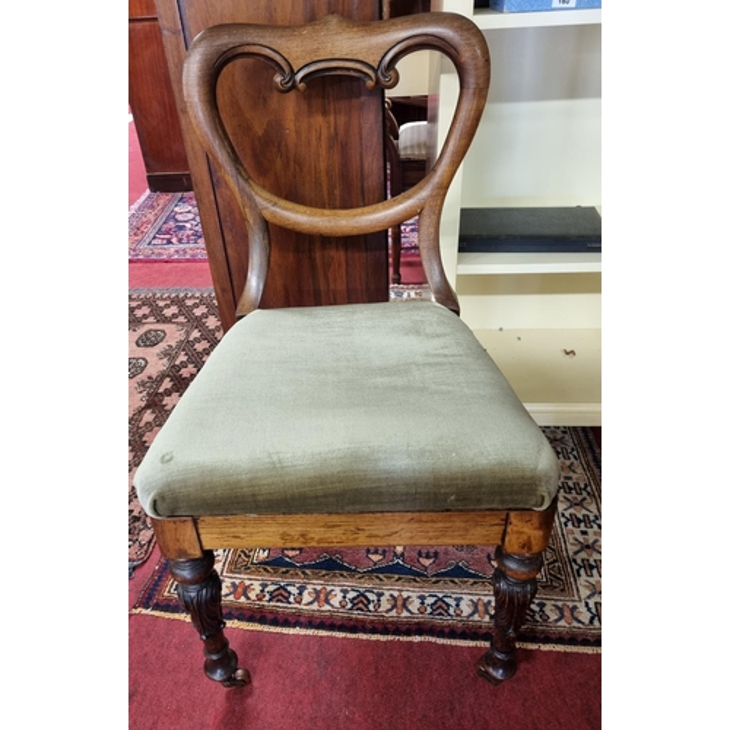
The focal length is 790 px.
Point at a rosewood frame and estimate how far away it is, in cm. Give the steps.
Location: (257, 212)
Opposite edges: (246, 679), (333, 19)
Size in the image = √((333 − 246)² + (679 − 19)²) = 666 px
Physical size ≈ 92.2 cm
Distance from the camera = focal length × physical size / size in the image = 790 × 92.2 / 666 = 109.4 cm
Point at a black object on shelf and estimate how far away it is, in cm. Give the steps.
Location: (530, 229)
Opposite edges: (459, 229), (600, 229)
Size in the image = 600 − 459 = 141 px
Physical size ≈ 26.3 cm
Distance from the camera = focal length × physical size / size in the image = 790 × 26.3 / 141 = 147.4 cm
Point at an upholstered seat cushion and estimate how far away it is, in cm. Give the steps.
Location: (348, 419)
Opposite edges: (158, 434), (529, 416)
Size in the image = √((529 − 158)² + (434 − 416)²) = 371 px
Physical size ≈ 43.6 cm
Distance from the camera = focal length × physical size / size in the image = 790 × 43.6 / 371 = 92.8 cm
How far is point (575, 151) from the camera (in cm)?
156.5
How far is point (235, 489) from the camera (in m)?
0.905
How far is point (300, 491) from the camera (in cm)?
91.0
